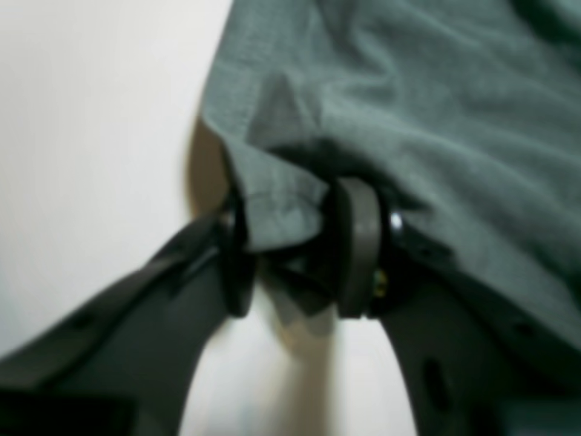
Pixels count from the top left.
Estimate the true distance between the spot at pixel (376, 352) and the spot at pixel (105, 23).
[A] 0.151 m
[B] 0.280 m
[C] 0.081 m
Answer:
A
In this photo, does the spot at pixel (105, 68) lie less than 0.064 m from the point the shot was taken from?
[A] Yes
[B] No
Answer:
B
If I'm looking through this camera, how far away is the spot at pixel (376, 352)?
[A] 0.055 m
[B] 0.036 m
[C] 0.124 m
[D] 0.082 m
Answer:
C
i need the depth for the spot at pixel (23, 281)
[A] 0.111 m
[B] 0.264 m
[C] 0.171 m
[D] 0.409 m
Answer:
A
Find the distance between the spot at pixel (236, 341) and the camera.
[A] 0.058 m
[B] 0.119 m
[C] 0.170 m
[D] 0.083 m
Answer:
B
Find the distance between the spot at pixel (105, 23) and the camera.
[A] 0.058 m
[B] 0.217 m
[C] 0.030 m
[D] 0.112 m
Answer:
D
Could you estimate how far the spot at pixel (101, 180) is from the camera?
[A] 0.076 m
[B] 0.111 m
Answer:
B
